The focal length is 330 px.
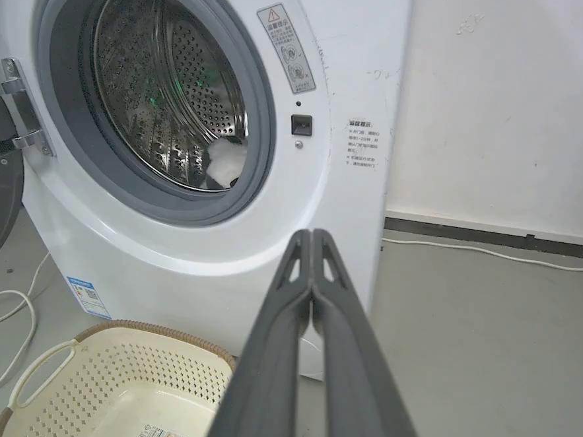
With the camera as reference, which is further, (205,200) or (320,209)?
(205,200)

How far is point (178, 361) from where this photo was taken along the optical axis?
0.549 meters

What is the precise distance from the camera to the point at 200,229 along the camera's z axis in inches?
19.11

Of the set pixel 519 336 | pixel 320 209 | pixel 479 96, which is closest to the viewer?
pixel 320 209

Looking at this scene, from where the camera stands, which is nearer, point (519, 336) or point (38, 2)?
point (38, 2)

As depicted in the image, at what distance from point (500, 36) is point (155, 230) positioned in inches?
30.59

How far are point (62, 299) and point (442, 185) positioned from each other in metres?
1.022

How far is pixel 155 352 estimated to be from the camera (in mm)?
556

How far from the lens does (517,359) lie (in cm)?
60.7

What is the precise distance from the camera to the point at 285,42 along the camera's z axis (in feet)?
1.005

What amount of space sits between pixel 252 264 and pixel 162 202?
176 mm

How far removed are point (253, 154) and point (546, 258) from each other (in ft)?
2.860

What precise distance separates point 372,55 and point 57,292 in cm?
93.1

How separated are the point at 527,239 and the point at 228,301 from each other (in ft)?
2.642

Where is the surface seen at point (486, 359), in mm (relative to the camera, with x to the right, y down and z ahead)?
(388, 280, 615)

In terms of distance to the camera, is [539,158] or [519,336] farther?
[539,158]

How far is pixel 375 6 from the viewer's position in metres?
0.253

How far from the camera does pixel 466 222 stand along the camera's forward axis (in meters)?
0.877

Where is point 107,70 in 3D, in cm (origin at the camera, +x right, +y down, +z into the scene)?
(-28.6, -23.0, 50.2)

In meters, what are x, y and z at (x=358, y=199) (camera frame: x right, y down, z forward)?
(0.073, -0.021, 0.346)

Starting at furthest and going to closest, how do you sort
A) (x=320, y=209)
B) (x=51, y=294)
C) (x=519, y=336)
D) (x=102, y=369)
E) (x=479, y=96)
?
(x=51, y=294), (x=479, y=96), (x=519, y=336), (x=102, y=369), (x=320, y=209)

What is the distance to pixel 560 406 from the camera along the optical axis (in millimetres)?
527

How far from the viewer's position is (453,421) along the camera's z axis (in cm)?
52.7
